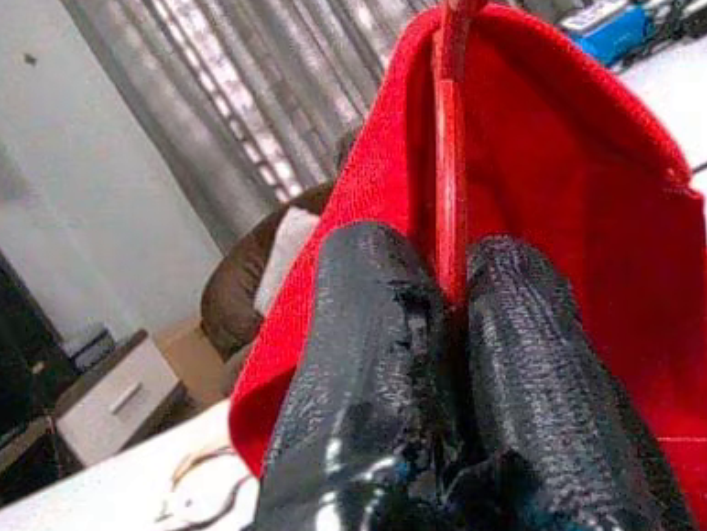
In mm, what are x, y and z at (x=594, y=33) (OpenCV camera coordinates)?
(441, -422, 1298)

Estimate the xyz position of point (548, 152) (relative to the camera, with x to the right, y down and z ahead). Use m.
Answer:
(0.041, -0.023, 0.151)

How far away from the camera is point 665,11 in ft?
4.14

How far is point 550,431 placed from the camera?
61 mm

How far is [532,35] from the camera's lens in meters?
0.14

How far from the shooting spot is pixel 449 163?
0.319 feet

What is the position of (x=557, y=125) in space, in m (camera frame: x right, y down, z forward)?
(0.042, -0.029, 0.149)

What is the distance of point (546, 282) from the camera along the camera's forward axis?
79 millimetres

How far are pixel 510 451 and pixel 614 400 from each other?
0.01 metres

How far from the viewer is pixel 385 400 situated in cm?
6.2

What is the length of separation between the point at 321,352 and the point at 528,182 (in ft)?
0.31

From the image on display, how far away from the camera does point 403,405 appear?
0.06m

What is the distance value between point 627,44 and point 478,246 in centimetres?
134.7

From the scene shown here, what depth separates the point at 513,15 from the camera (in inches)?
5.26

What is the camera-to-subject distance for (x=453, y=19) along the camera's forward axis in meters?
0.10
